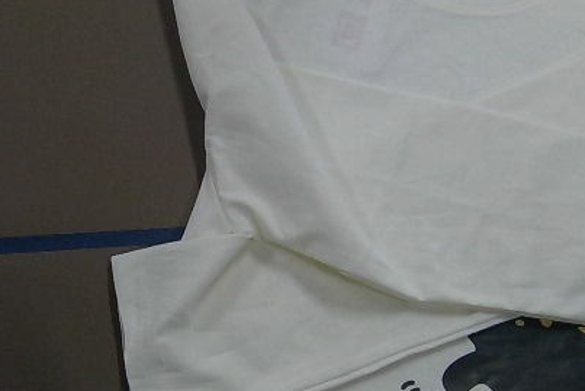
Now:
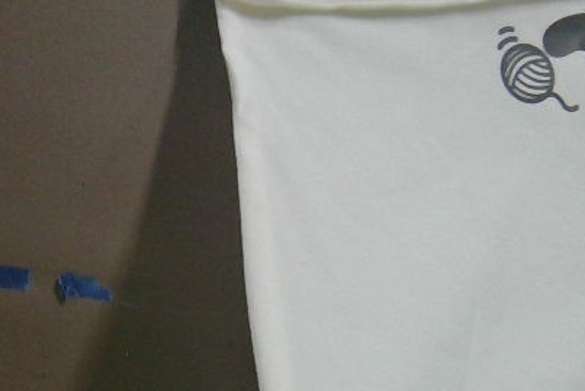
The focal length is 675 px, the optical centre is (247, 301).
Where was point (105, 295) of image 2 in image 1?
out of view
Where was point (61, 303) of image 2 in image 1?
out of view
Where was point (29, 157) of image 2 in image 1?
out of view
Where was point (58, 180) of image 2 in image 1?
out of view
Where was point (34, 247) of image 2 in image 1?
out of view
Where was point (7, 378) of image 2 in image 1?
out of view
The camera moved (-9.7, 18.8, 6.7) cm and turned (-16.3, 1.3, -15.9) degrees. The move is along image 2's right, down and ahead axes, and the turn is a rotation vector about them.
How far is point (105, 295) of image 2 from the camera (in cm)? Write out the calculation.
Same point in image 1: out of view, so can't triangulate
Depth: about 29.4 cm
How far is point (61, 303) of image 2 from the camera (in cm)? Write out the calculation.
Same point in image 1: out of view, so can't triangulate
Depth: about 29.1 cm
